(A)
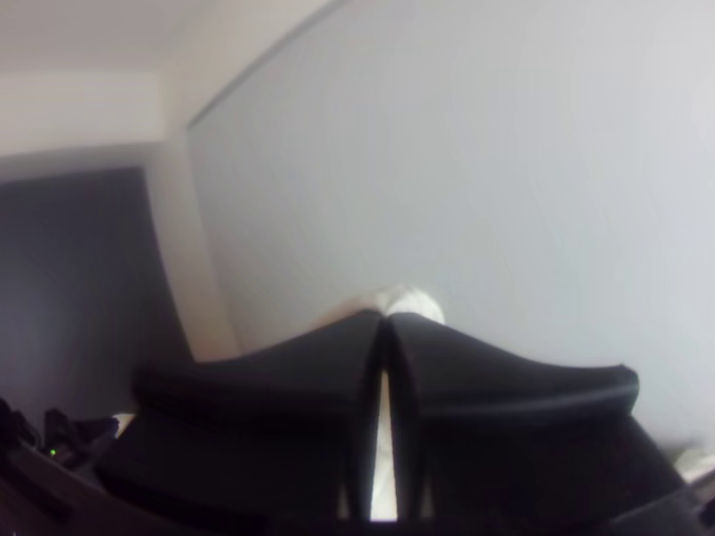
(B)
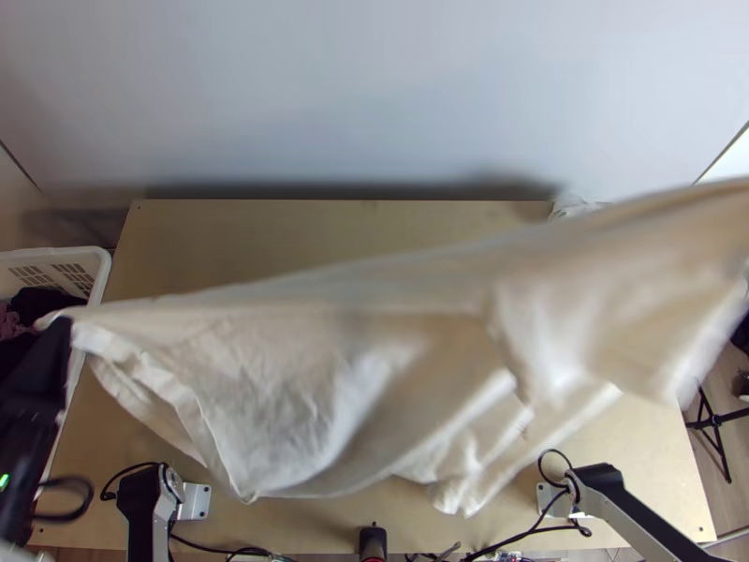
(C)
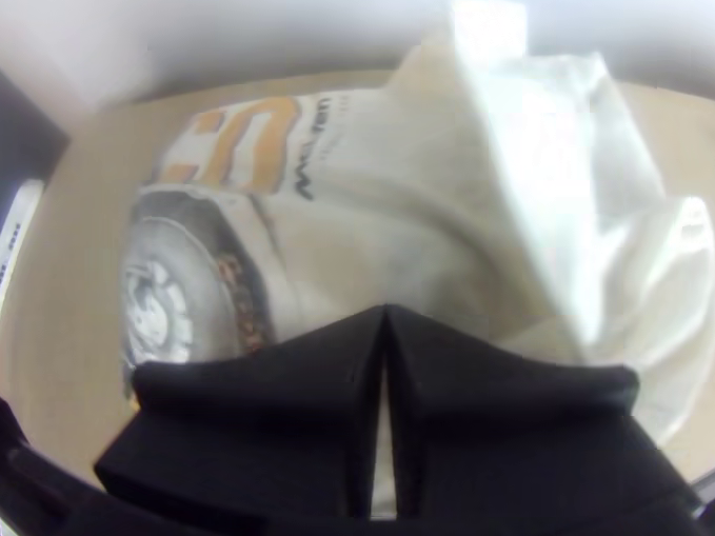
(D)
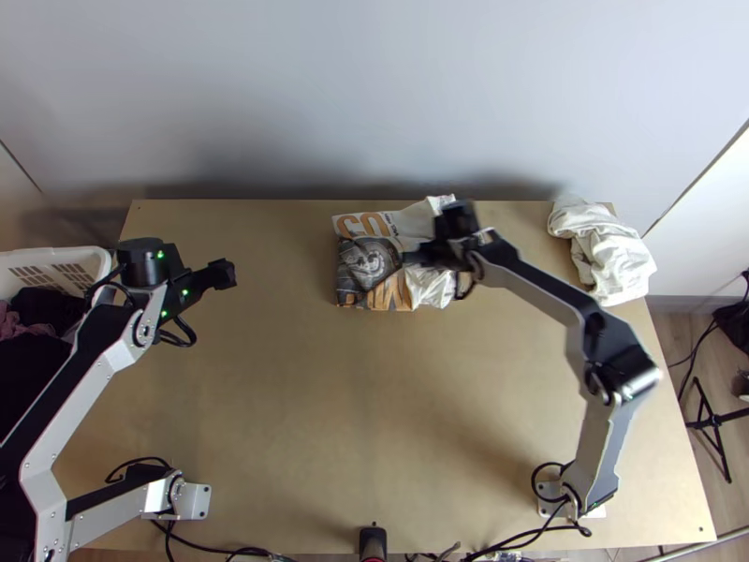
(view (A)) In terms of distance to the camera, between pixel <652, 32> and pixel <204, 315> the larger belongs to pixel <204, 315>.
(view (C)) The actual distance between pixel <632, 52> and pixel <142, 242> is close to 44.4 centimetres.
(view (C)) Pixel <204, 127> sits 20.4 centimetres from the camera.
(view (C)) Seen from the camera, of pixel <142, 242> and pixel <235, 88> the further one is pixel <235, 88>.
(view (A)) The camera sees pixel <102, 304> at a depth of 146.5 centimetres.
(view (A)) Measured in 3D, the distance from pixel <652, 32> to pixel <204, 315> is 180.6 centimetres.
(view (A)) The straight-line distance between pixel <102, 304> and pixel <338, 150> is 145.3 centimetres.
